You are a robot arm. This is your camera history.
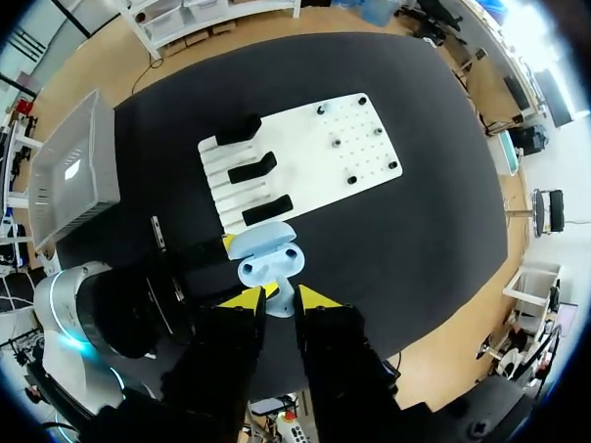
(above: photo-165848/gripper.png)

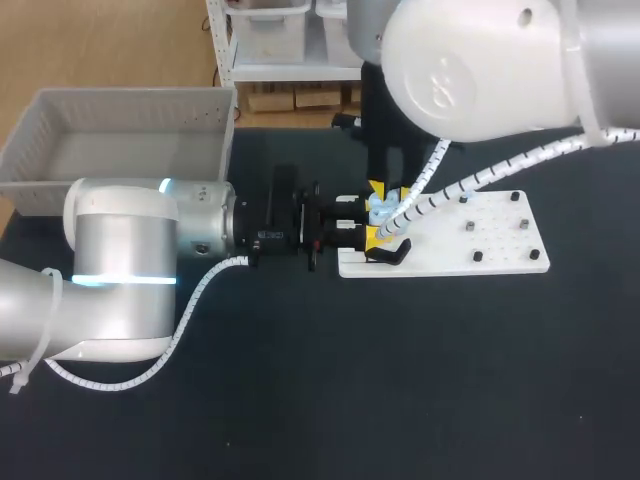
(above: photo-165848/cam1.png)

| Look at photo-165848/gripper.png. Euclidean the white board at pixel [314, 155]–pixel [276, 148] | 57 millimeters. |
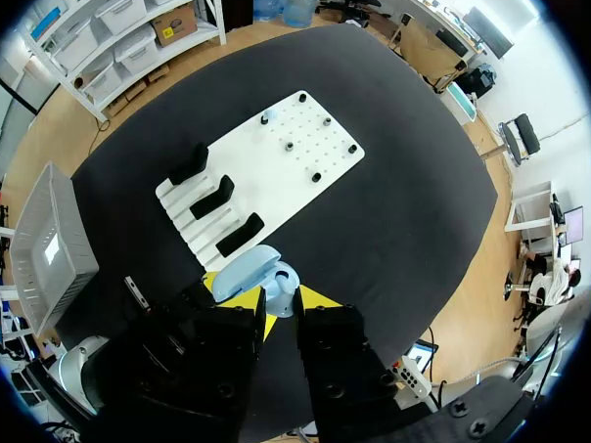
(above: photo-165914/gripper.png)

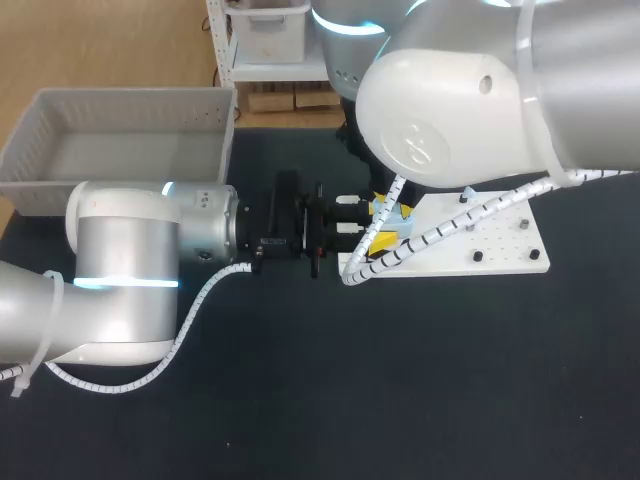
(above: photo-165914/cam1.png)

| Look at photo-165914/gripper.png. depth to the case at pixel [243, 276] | 118 millimeters. |
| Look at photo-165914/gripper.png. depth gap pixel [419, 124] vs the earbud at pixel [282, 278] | 225 millimeters. |
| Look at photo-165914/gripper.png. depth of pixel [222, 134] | 287 millimeters. |
